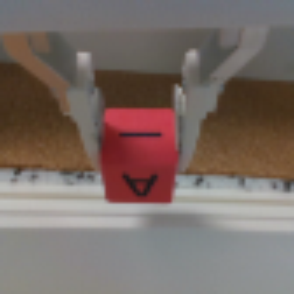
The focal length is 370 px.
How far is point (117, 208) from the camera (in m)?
0.23
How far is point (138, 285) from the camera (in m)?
0.22
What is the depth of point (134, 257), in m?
0.22
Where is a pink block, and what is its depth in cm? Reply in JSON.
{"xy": [138, 152], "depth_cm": 16.9}
